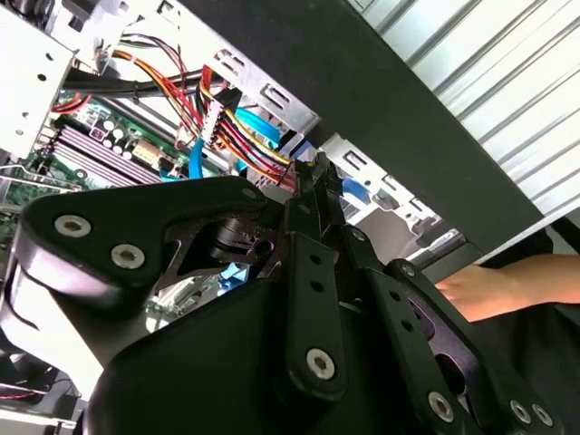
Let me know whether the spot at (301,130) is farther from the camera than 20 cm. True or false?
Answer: False
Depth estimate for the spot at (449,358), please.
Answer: 10.2 cm
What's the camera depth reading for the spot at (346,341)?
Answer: 8.2 cm
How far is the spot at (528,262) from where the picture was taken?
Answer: 50.5 cm
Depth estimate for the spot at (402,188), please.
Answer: 17.6 cm
